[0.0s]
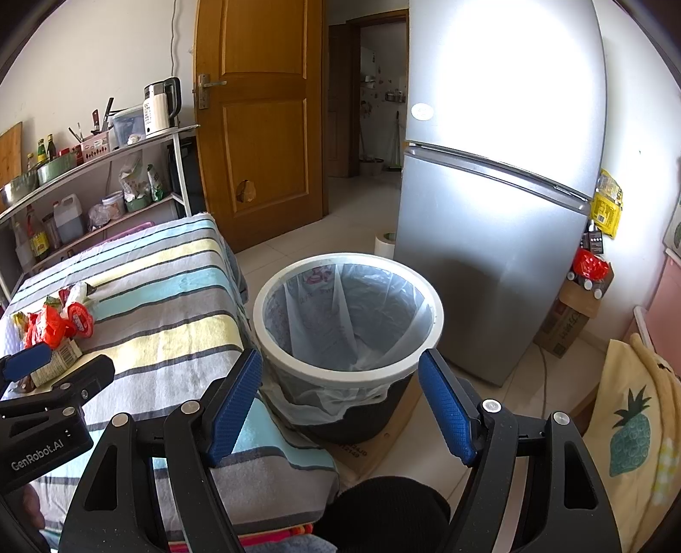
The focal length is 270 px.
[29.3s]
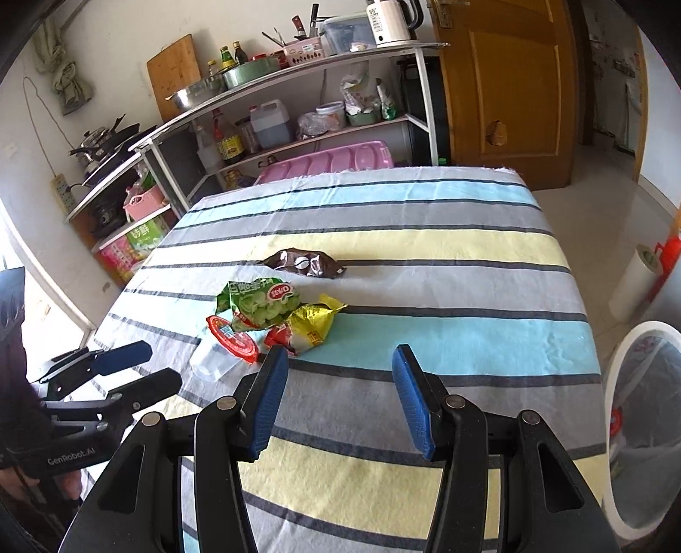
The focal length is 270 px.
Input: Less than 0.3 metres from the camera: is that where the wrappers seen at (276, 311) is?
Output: yes
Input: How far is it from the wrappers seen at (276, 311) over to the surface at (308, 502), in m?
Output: 0.14 metres
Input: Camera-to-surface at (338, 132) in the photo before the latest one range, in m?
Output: 2.66 metres
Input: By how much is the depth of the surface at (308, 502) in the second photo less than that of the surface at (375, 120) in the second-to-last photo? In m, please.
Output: 2.91 metres
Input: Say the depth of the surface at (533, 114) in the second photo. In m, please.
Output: 0.79 metres
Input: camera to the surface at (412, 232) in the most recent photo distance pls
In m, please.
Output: 0.25 metres
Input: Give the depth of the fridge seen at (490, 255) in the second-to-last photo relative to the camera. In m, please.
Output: 0.55 metres
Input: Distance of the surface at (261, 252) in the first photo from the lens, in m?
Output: 1.41 metres
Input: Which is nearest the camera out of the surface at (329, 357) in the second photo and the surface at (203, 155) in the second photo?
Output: the surface at (329, 357) in the second photo
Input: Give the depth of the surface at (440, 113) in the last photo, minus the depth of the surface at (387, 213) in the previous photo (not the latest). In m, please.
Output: -1.07 metres
